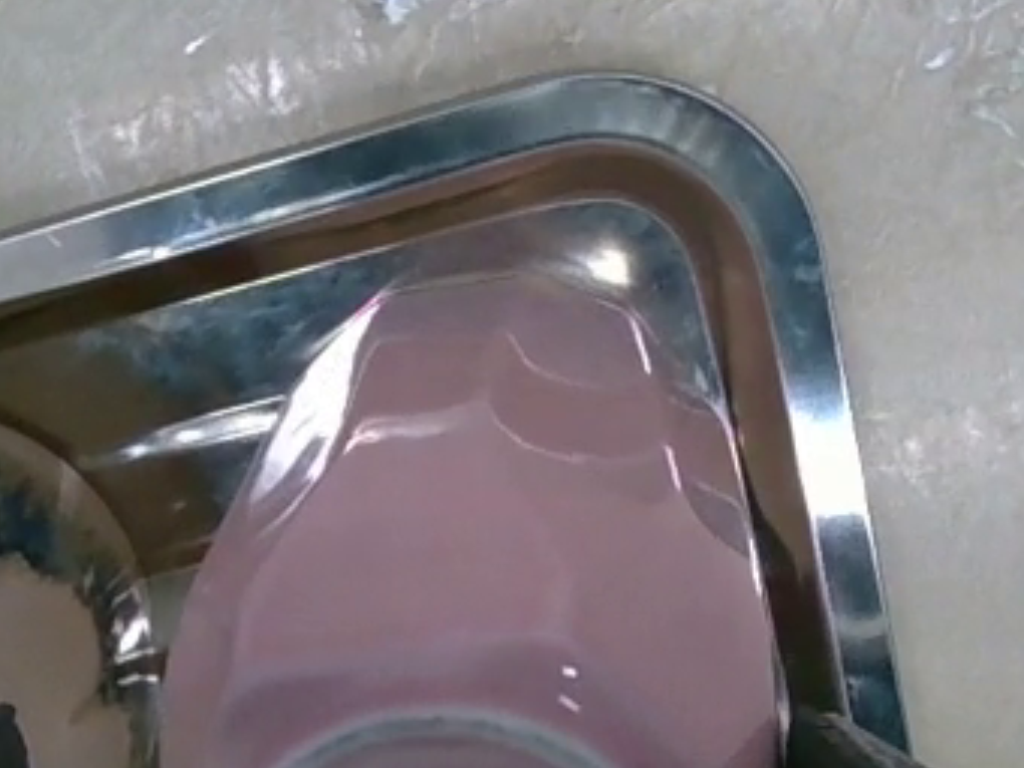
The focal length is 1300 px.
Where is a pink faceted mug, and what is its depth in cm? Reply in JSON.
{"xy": [474, 688], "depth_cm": 12.2}
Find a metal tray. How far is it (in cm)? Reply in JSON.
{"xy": [118, 326], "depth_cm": 22.7}
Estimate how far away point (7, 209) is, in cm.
22.0
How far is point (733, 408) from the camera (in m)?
0.223
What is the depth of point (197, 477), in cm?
23.7
